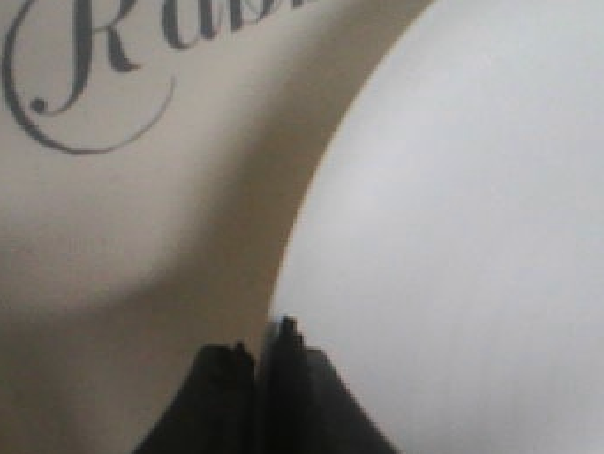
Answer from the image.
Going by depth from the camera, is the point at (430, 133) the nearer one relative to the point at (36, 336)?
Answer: no
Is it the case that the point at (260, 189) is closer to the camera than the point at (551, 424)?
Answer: yes
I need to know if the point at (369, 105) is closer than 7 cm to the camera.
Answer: no
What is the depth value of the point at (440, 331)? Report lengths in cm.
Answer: Depth: 17.0 cm.
